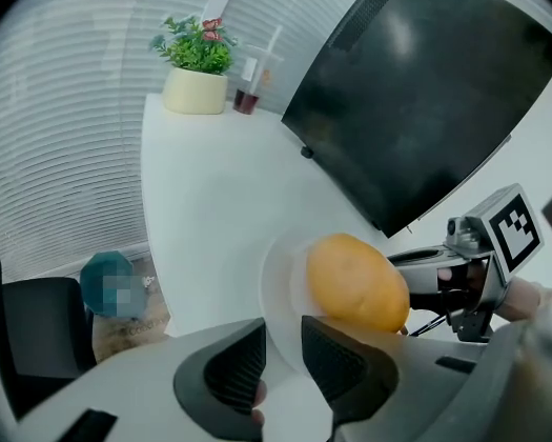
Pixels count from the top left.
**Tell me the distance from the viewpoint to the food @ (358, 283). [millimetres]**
Somewhere near 96 mm.

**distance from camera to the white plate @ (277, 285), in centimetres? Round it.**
12 cm from the camera.

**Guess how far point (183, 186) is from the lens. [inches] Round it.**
6 in from the camera.

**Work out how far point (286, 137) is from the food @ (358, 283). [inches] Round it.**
approx 14 in

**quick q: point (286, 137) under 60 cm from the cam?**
Yep.

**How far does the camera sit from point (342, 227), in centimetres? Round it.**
21 cm, roughly.

